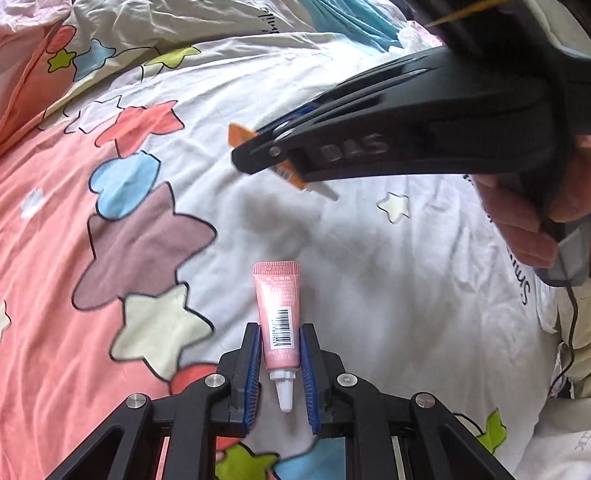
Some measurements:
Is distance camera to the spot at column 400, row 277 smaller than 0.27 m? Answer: Yes.
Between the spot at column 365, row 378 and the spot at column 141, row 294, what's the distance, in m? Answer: Just about 0.133 m.
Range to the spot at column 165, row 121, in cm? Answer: The camera is 18.7 cm from the spot at column 165, row 121.
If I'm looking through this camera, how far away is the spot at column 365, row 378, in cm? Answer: The camera is 12.7 cm from the spot at column 365, row 378.
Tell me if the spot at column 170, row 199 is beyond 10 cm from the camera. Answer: Yes.
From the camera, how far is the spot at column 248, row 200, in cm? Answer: Looks like 16.5 cm.
